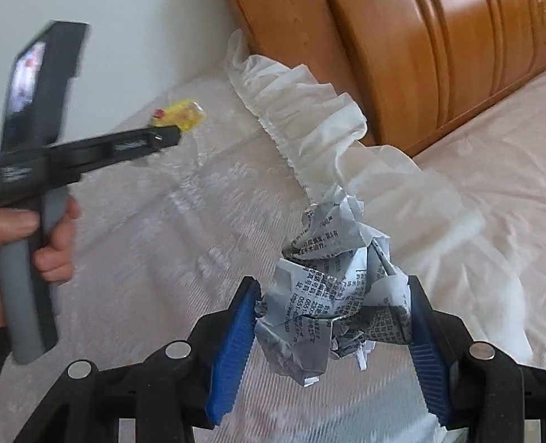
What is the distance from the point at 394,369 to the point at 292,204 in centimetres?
17.0

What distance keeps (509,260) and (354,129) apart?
386mm

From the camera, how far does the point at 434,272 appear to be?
0.216 metres

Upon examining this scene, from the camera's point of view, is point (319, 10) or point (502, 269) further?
point (319, 10)

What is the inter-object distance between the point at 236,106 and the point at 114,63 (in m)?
0.277

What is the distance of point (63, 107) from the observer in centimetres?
17.7

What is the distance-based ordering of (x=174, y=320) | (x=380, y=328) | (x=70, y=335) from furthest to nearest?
1. (x=70, y=335)
2. (x=174, y=320)
3. (x=380, y=328)

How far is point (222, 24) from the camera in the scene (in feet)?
1.789

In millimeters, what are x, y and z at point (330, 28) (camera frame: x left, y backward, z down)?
(-85, -497, -314)

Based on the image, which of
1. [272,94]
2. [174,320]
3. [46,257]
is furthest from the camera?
[272,94]

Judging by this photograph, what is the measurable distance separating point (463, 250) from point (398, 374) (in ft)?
0.320

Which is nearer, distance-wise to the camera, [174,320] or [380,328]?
[380,328]

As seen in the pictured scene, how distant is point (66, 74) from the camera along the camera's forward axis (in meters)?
0.173

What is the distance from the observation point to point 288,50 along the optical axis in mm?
501

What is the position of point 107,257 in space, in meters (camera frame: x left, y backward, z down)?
(0.193, -0.369, 0.043)

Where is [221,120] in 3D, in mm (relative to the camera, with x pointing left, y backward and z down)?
(71, -440, -131)

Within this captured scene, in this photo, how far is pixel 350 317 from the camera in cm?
9.8

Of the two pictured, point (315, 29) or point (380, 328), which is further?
point (315, 29)

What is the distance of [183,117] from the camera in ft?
0.971

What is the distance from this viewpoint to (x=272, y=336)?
4.34 inches

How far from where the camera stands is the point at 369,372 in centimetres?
20.7

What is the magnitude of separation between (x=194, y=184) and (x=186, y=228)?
60mm

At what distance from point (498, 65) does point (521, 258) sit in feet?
1.484
